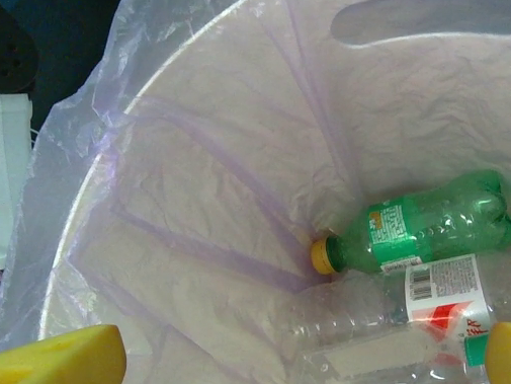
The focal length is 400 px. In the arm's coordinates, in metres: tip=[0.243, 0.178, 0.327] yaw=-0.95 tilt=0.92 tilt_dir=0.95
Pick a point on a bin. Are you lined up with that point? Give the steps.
Bin: pixel (227, 133)
Going straight down, the gripper lands at: (412, 354)
Error right in the picture ≈ -0.077 m
Error up in the picture ≈ 0.119 m
Picture right, in the arm's axes = (cos(yaw), sin(yaw)) = (cos(-0.95), sin(-0.95)) = (0.582, -0.813)
Picture up, in the arm's axes = (-sin(yaw), cos(yaw)) = (0.813, 0.582)
Move = error right · picture right + error up · picture up = -0.077 · (0.582, -0.813) + 0.119 · (0.813, 0.582) = (0.052, 0.132) m
Target = tip + move = (0.243, 0.178) + (0.052, 0.132) = (0.295, 0.310) m
Length of the move = √(0.052² + 0.132²) = 0.142 m
Lined up (within 0.02 m)? 0.142 ≥ 0.02, so no
